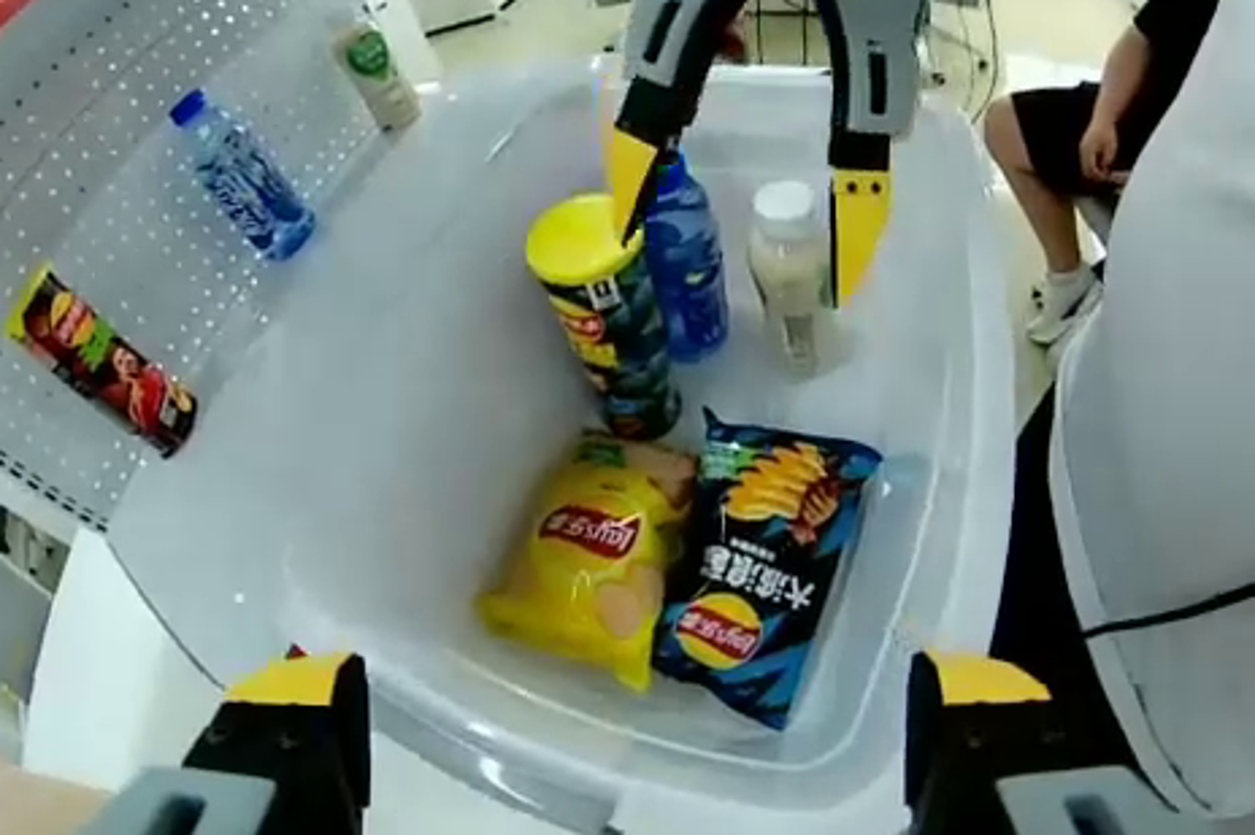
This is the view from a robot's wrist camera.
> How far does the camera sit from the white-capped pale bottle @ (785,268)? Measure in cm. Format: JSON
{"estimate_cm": 36.4}
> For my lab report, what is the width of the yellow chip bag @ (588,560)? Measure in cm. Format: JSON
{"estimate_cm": 10.2}
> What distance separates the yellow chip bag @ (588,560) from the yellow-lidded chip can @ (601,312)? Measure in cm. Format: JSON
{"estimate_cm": 15.4}
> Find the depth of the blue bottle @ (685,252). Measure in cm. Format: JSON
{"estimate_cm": 38.7}
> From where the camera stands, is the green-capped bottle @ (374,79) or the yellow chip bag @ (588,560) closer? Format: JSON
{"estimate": "yellow chip bag"}
